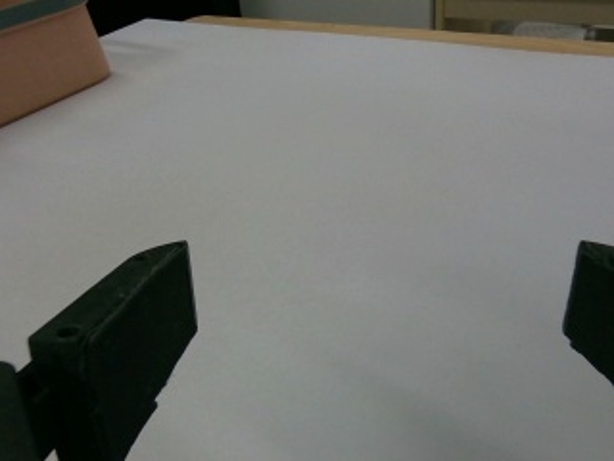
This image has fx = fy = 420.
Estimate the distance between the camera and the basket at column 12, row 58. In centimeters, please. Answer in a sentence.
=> The depth of the basket at column 12, row 58 is 40.6 cm.
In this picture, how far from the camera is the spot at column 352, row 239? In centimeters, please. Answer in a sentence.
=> As far as I can tell, the spot at column 352, row 239 is 21.8 cm from the camera.
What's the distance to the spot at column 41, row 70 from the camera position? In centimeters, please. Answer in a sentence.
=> In camera coordinates, the spot at column 41, row 70 has a depth of 42.7 cm.
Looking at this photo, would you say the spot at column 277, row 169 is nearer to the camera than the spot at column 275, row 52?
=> Yes.
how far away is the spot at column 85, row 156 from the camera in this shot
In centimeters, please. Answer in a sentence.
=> Seen from the camera, the spot at column 85, row 156 lies at a depth of 34.6 cm.
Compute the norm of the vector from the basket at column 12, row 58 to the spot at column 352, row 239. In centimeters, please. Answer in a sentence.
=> The 3D distance between the basket at column 12, row 58 and the spot at column 352, row 239 comes to 38.6 cm.
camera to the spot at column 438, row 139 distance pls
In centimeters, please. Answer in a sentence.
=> The depth of the spot at column 438, row 139 is 27.6 cm.
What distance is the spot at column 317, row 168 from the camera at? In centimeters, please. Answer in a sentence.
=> The spot at column 317, row 168 is at a depth of 27.5 cm.
